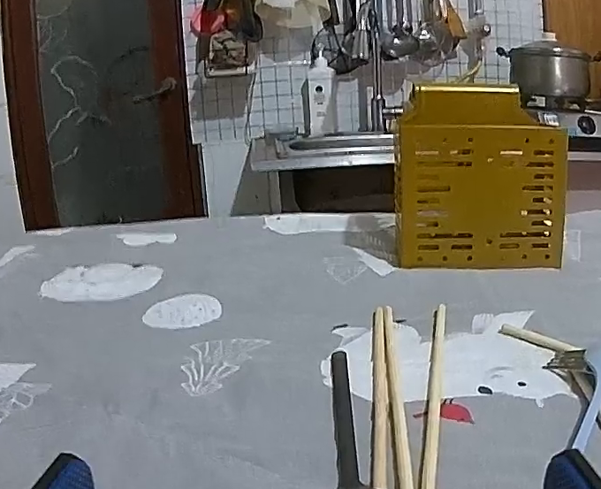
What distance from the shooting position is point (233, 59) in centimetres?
149.6

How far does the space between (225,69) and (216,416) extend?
1.38m

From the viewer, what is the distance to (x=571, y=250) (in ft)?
1.65

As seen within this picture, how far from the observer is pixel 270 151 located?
1.34 meters

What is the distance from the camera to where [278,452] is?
245 millimetres

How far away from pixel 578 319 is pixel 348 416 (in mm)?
199

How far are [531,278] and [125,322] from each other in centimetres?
33.5

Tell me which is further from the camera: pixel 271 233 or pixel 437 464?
pixel 271 233

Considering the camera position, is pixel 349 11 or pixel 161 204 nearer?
pixel 349 11

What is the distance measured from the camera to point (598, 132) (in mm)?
1281

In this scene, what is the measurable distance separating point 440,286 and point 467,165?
10.7cm

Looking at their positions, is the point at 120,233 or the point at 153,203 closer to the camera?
the point at 120,233

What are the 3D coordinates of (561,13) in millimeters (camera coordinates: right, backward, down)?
(908, -1661, -844)

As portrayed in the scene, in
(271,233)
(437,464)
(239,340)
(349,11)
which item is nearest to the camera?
(437,464)

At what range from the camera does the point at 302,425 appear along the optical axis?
266 millimetres

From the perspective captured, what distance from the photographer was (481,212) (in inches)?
18.00

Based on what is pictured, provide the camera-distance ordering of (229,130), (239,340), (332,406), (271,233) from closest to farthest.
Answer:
(332,406), (239,340), (271,233), (229,130)

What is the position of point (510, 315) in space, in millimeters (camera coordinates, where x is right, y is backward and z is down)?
(151, -371, 49)

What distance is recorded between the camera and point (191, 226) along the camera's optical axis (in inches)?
25.72

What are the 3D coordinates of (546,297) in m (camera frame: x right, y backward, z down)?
(0.194, -0.399, 0.038)

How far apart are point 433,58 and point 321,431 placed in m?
1.63

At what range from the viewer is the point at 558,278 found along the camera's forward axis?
43.2 centimetres

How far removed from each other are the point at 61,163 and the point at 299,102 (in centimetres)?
82.4
